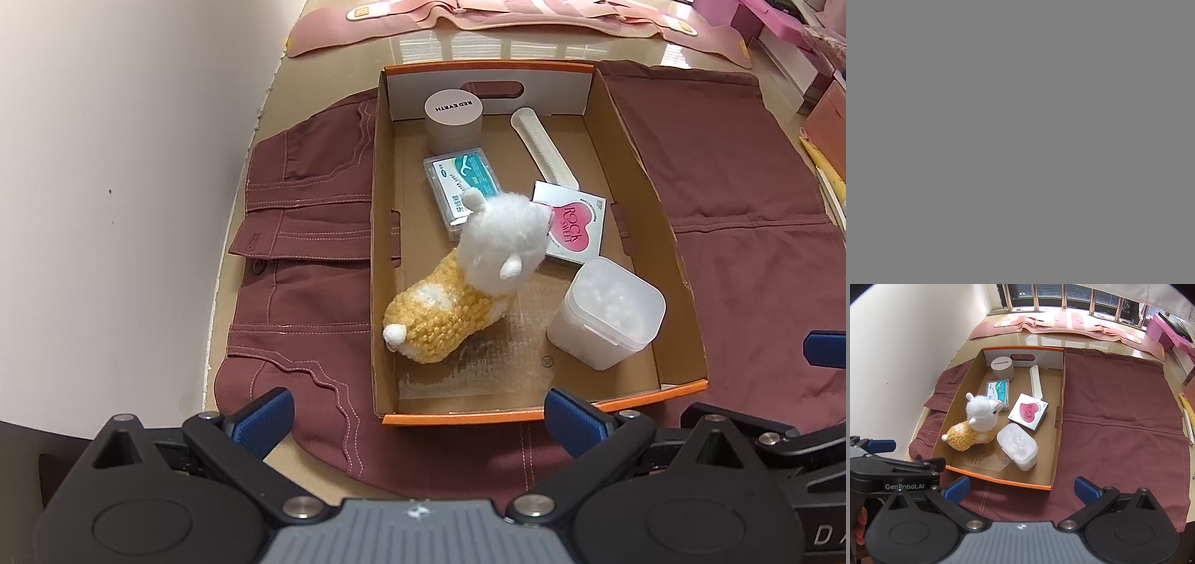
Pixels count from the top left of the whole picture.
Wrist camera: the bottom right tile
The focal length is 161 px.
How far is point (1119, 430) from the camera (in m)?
0.32
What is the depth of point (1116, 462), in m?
0.29
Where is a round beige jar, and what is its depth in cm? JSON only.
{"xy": [1002, 367], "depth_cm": 36.4}
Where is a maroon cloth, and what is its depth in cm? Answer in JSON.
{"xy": [1119, 424], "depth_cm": 32.3}
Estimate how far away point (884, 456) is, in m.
0.30
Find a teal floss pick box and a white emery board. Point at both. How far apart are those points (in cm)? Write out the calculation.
Teal floss pick box: pixel (999, 390), depth: about 36.3 cm
White emery board: pixel (1036, 382), depth: about 37.6 cm
Gap in the image plane: about 9.4 cm
Depth gap = 37.6 - 36.3 = 1.3 cm
Distance = sqrt(gap in the image plane^2 + depth gap^2) = sqrt(9.4^2 + 1.3^2) = 9.5 cm
